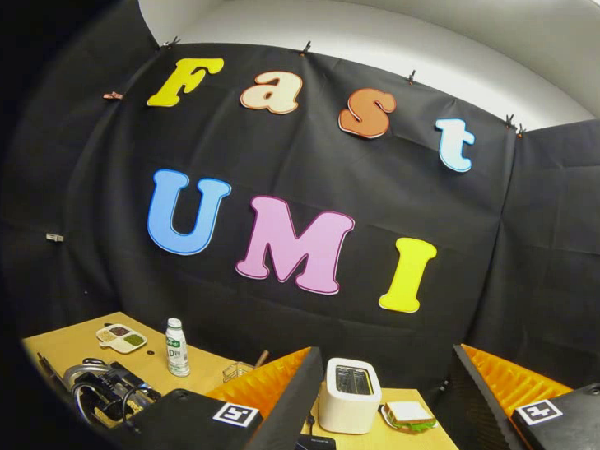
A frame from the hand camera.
Prompt: Guess how far point <462, 205> is from the lens.
Response: 36.4 inches

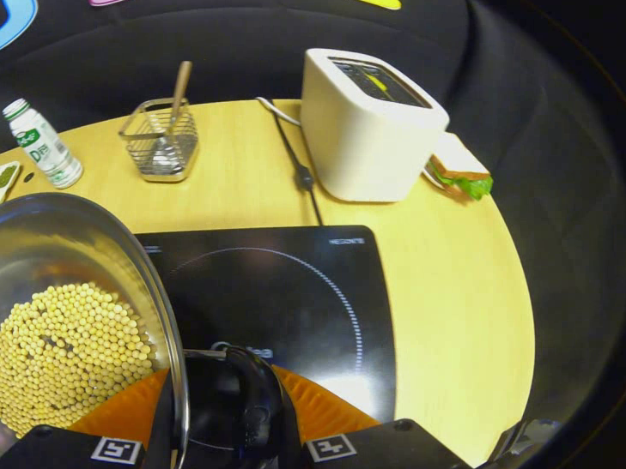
Prompt: Guess how far the white toaster @ <368, 129> is from the lens.
Response: 9.9 inches

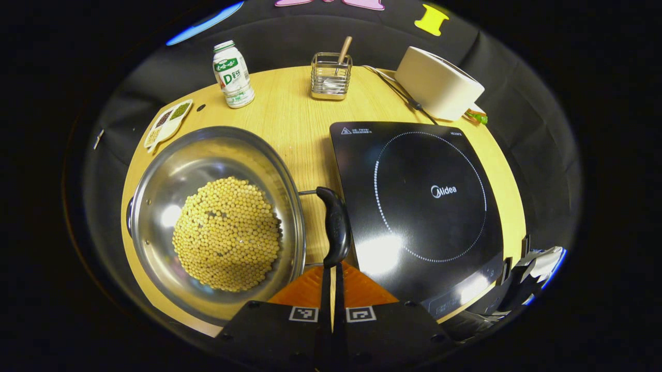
Prompt: Guess how far the worktop @ <289, 119> is from the lens.
Response: 10.7 inches

